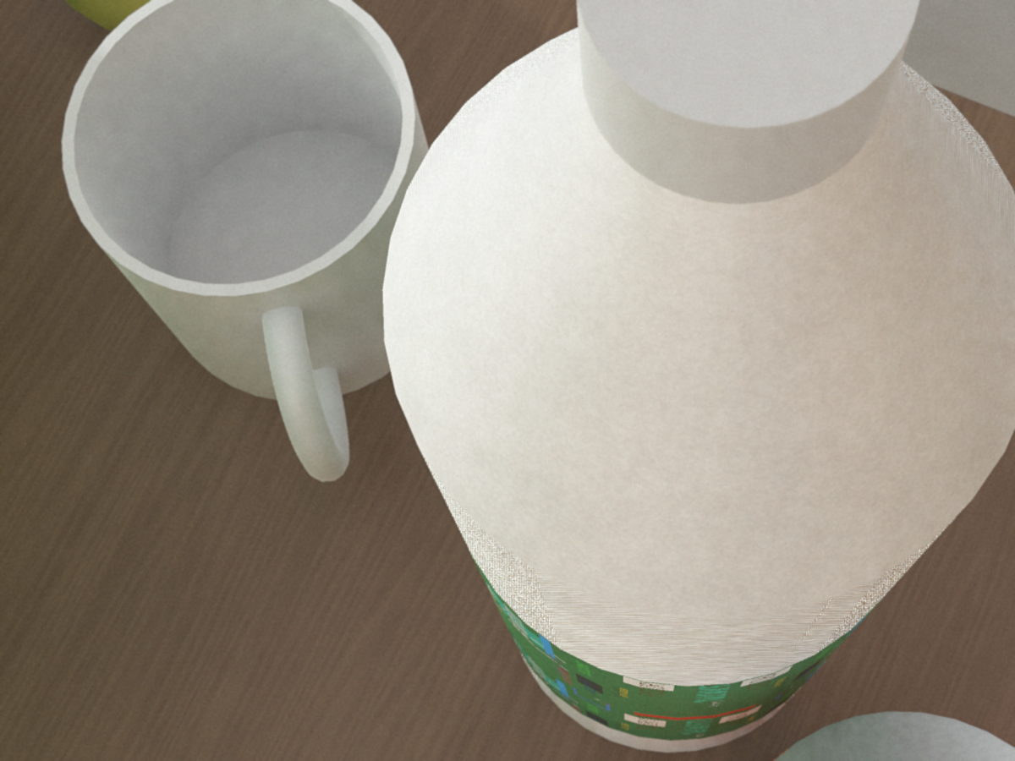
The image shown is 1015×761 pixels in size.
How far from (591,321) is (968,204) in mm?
48

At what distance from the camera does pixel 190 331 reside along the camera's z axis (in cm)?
41.1

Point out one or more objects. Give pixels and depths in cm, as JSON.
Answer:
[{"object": "mug", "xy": [254, 191], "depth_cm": 47.4}]

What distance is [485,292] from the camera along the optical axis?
7.25 inches

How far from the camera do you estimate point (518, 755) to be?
1.387 ft

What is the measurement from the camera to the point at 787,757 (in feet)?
0.943

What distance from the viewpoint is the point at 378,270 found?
1.303ft

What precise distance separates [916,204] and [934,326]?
0.056 feet

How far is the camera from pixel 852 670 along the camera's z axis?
0.423 meters

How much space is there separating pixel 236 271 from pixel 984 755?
10.64 inches

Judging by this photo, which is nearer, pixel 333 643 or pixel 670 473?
pixel 670 473

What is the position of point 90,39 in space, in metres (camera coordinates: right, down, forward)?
(-0.133, -0.108, 0.499)

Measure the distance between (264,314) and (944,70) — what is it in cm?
33.4

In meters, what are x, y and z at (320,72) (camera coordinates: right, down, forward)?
(-0.053, -0.087, 0.442)

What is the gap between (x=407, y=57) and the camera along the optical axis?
19.24 inches

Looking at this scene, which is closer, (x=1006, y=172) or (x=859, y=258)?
(x=859, y=258)

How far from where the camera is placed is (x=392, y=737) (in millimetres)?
427

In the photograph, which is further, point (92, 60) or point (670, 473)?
point (92, 60)
